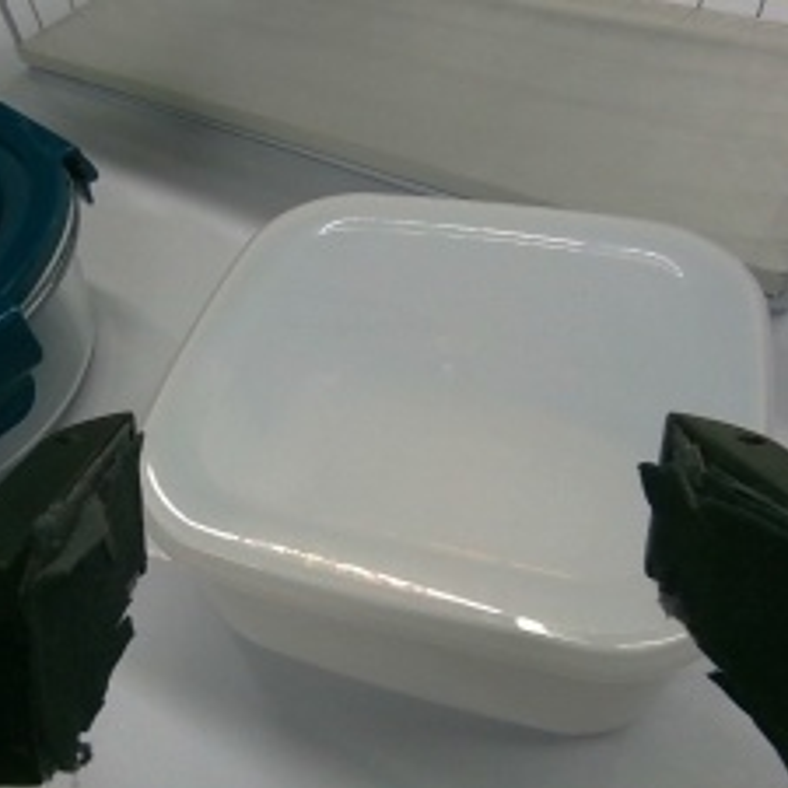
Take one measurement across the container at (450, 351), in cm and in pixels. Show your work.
Real span: about 12.4 cm
Opposite edges: (381, 686), (518, 207)
Span in pixels = sqrt((518 - 381)^2 + (686 - 207)^2) = 498 px
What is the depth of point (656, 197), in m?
0.265
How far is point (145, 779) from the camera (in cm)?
18.5
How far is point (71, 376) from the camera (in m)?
0.257
